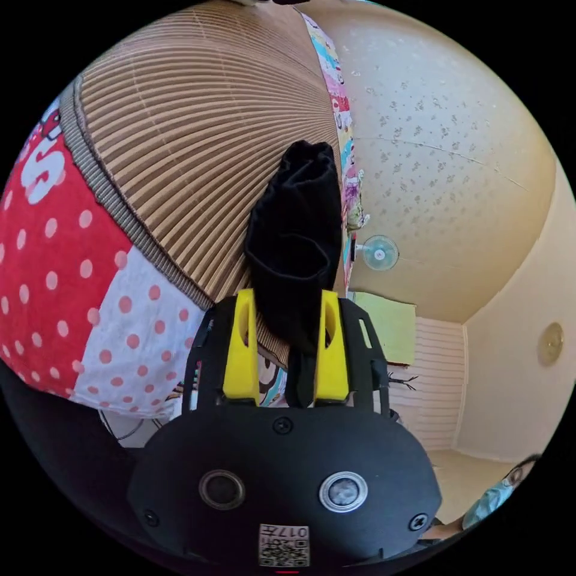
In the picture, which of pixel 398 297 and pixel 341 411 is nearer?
pixel 341 411

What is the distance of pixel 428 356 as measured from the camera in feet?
7.11

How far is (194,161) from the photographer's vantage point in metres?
0.09

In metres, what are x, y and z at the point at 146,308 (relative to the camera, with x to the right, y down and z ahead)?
(-0.088, 0.009, 0.082)

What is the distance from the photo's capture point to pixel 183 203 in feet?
0.31

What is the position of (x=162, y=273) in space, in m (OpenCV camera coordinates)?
(-0.083, -0.014, 0.092)

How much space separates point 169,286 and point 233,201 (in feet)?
0.32

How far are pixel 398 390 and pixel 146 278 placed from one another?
10.011ft

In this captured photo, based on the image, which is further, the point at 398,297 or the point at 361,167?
the point at 398,297

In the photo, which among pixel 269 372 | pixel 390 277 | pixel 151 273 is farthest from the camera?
pixel 390 277

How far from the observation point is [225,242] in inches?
5.60

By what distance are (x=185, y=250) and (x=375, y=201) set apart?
73.23 inches

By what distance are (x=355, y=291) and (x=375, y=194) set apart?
164.9 cm

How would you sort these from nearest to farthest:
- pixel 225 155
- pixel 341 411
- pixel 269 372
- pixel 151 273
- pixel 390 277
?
pixel 341 411 → pixel 151 273 → pixel 225 155 → pixel 269 372 → pixel 390 277

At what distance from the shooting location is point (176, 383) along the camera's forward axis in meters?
0.11

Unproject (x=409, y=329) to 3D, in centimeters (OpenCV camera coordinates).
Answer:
(193.5, 56.4, 229.8)

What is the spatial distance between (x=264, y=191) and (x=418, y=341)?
3.23 meters

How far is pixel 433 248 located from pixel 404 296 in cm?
104.7

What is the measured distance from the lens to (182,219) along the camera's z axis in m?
0.10

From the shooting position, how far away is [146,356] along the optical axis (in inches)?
3.25

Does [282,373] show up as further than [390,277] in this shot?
No

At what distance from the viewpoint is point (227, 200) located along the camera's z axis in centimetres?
13.5

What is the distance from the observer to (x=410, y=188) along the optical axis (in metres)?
1.17
